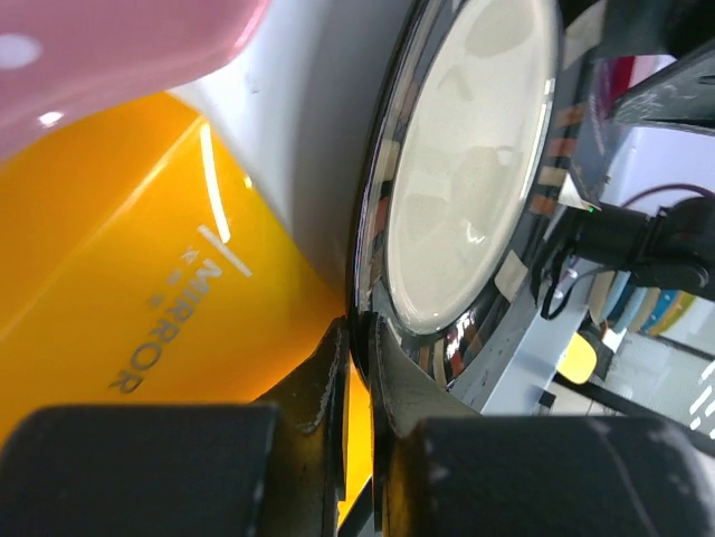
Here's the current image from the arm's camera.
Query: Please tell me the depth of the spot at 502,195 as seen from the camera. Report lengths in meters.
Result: That's 0.243 m.
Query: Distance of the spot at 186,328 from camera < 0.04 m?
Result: Nope
